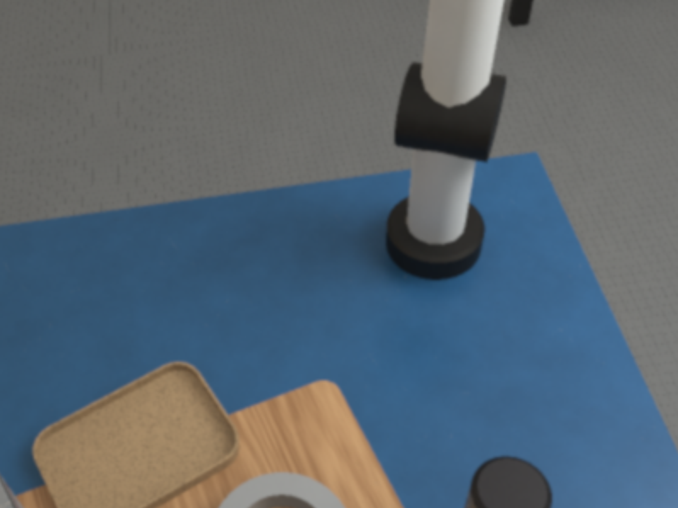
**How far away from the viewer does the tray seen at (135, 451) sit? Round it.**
74 cm

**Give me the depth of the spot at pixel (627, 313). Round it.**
174 cm

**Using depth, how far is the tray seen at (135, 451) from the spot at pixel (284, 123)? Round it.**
147 cm

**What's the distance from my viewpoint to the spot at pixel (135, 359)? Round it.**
80 cm

